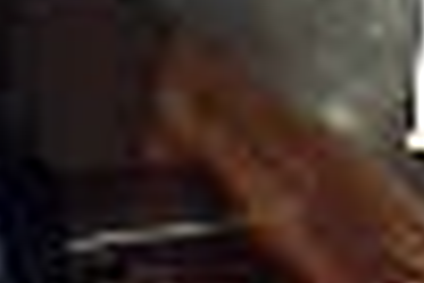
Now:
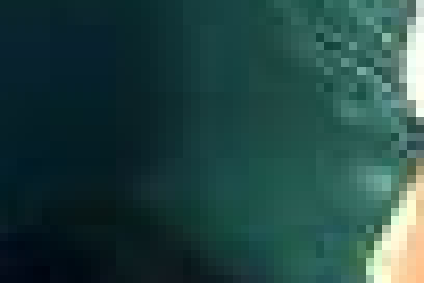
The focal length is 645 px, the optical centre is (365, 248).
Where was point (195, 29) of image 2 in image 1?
out of view
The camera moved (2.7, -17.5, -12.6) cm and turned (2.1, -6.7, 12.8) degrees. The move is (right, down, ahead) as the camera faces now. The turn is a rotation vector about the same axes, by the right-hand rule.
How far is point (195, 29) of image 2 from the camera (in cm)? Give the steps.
In image 1: out of view, so can't triangulate
Estimated depth ~ 61.8 cm
